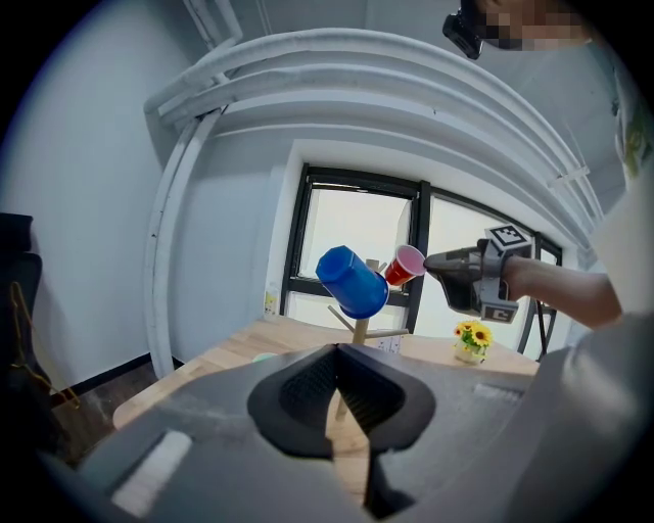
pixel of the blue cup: (352, 282)
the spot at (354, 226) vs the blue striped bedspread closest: blue striped bedspread not visible
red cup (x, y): (406, 265)
